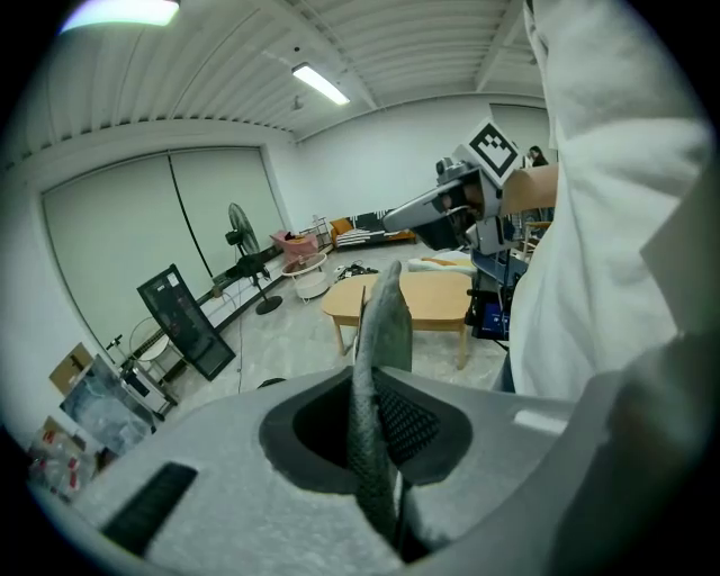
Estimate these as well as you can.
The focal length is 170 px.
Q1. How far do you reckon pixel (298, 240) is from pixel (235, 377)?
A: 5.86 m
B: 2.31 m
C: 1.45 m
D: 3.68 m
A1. B: 2.31 m

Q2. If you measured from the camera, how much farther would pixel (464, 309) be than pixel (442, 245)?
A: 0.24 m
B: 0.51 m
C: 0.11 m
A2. B: 0.51 m

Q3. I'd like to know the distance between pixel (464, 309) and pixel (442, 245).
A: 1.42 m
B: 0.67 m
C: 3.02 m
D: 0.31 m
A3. B: 0.67 m

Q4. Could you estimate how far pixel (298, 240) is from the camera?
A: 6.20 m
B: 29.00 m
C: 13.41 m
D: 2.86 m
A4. D: 2.86 m

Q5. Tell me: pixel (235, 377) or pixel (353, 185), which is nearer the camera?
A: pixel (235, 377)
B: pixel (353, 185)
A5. A: pixel (235, 377)

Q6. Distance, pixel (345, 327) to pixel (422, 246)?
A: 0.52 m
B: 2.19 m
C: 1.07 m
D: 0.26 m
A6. B: 2.19 m

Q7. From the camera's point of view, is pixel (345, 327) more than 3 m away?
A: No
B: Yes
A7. A: No

